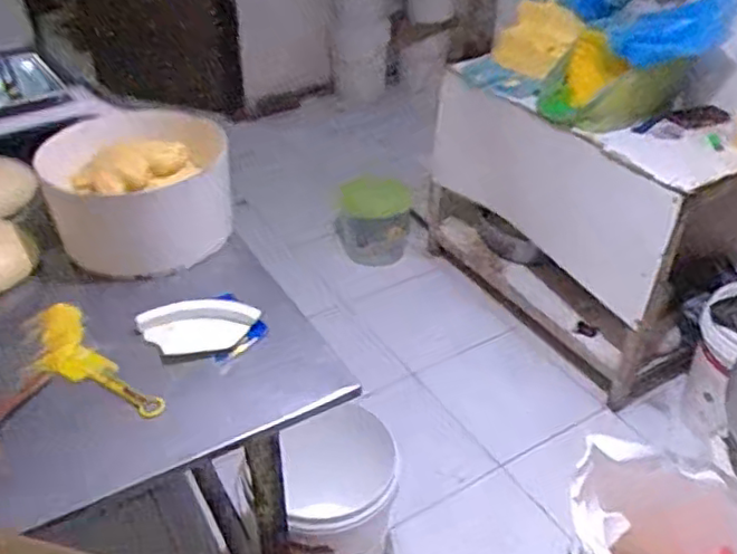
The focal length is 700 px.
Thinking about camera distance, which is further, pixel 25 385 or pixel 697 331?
pixel 697 331

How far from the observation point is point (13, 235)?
1.248 meters

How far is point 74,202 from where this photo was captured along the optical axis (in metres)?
1.283

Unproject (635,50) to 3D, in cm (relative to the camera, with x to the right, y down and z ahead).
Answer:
(69.7, -59.0, 183.7)

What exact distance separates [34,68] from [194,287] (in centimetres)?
128.3

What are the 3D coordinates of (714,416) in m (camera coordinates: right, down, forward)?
(0.939, 0.378, 1.914)

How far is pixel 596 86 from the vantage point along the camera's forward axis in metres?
1.923

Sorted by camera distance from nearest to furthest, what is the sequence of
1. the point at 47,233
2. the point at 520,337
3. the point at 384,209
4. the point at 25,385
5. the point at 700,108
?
the point at 25,385, the point at 47,233, the point at 700,108, the point at 520,337, the point at 384,209

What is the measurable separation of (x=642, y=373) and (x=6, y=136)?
69.90 inches

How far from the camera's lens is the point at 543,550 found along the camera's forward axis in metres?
1.806

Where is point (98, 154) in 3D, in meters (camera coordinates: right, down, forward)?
(-0.468, -0.212, 1.222)

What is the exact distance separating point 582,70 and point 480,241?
88.8cm

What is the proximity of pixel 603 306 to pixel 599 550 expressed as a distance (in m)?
1.308

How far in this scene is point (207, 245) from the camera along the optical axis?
1299 millimetres

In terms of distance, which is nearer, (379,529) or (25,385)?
(25,385)

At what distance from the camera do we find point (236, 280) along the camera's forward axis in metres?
1.174

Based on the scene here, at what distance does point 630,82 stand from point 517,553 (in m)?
1.258

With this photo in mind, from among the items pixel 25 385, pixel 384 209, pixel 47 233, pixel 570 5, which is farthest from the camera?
pixel 384 209

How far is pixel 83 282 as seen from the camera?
3.873 feet

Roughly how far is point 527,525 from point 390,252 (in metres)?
1.339

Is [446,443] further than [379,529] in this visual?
Yes

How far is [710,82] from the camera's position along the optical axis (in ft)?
5.840

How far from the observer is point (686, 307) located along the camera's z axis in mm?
1955
